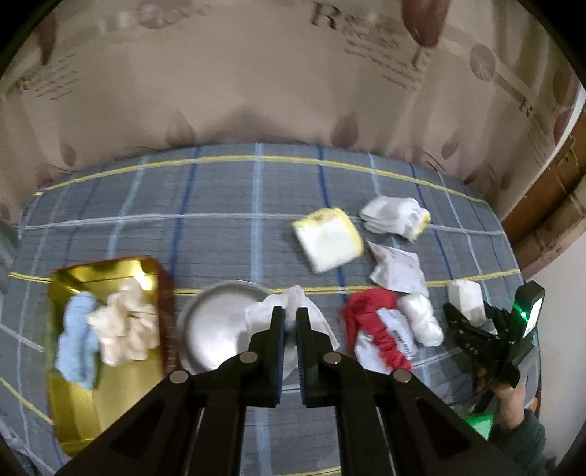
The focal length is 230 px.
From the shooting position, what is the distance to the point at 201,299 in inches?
7.92

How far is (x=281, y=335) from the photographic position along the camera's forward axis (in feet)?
0.299

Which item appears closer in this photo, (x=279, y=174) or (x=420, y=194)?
(x=279, y=174)

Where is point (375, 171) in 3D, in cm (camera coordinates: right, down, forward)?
(16.1, -15.1, 37.8)

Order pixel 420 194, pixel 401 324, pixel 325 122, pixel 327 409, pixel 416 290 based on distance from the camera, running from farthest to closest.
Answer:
pixel 420 194 > pixel 325 122 > pixel 416 290 > pixel 401 324 > pixel 327 409

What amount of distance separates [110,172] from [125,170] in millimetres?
39

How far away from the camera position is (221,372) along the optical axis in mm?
62

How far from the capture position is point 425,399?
4.6 cm

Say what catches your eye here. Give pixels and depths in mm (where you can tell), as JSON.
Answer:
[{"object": "cream cloth", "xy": [126, 326], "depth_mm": 176}, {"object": "blue rag", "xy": [75, 340]}, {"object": "white cloth", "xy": [293, 298], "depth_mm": 145}, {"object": "metal bowl", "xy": [216, 322], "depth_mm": 190}, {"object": "yellow-edged cloth", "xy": [328, 238], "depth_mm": 272}, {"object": "gold tin", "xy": [73, 403]}]

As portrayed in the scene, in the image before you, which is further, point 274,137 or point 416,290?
point 274,137

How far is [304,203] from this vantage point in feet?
1.068

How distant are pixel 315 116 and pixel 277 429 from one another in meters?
0.437

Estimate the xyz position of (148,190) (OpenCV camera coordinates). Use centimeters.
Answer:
(-22.3, -9.7, 29.6)

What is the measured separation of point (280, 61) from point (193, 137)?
0.188 m

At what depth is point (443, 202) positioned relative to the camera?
39.4 cm

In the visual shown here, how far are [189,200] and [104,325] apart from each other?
0.207 metres

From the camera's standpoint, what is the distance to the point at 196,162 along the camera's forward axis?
1.076ft

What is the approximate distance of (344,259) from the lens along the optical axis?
10.83 inches
